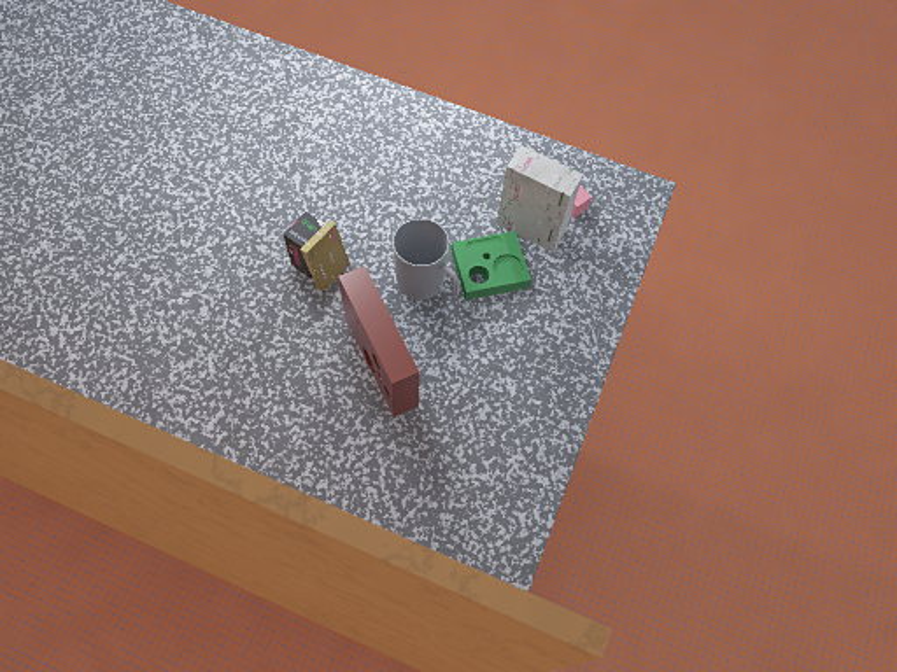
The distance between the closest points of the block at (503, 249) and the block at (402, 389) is 6 inches.
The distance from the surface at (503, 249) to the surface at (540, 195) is 5 inches.
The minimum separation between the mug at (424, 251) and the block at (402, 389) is 2 inches.
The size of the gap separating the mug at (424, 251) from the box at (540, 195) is 5 inches.
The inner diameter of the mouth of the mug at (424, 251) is 3 inches.
